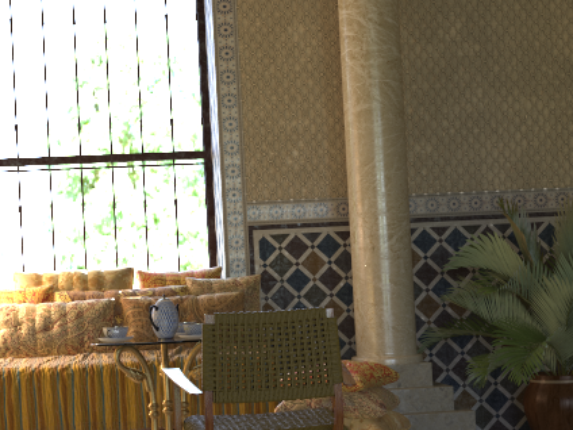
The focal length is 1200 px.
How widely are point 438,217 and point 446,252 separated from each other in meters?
0.37

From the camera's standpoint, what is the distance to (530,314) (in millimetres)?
11272

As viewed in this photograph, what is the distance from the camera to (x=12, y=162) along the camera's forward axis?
1264cm

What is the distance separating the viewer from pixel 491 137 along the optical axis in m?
12.4

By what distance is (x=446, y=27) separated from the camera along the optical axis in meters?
12.4

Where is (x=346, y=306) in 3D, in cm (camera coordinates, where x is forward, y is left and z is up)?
(1207, -60, -92)

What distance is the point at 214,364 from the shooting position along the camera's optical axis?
5455 mm

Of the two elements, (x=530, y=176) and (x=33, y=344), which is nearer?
(x=33, y=344)

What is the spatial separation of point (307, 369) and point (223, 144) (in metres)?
6.70

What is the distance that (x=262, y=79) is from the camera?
476 inches

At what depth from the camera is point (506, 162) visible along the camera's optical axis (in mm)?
12396

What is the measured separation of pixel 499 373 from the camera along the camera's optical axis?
40.2ft

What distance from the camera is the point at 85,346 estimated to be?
430 inches

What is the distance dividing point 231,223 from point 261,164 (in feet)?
2.20

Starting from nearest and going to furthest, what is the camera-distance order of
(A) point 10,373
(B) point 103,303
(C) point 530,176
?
(A) point 10,373
(B) point 103,303
(C) point 530,176

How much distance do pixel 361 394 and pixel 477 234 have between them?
10.7 feet

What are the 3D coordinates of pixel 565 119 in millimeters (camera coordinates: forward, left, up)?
(12513, -2870, 974)

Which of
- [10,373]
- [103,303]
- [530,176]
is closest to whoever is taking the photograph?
[10,373]

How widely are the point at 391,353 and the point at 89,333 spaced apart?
2.80 metres

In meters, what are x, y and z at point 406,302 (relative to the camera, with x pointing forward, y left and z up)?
(11.25, -1.12, -0.82)

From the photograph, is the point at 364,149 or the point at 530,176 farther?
the point at 530,176

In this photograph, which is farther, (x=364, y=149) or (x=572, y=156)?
(x=572, y=156)

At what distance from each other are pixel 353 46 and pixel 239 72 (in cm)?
130
